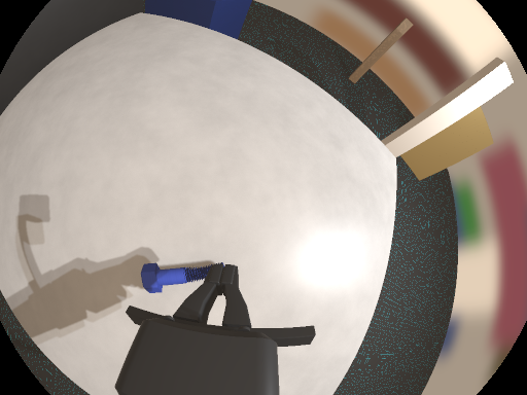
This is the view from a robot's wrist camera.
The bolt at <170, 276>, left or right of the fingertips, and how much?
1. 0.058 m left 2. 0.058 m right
1. 0.058 m left

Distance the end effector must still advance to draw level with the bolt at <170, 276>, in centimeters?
1.5 cm

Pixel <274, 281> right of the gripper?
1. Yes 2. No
1. Yes

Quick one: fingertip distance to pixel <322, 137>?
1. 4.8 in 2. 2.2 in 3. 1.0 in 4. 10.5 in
4. 10.5 in

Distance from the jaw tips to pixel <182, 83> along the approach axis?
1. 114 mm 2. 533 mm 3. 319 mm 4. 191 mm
4. 191 mm

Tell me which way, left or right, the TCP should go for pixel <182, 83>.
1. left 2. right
1. left

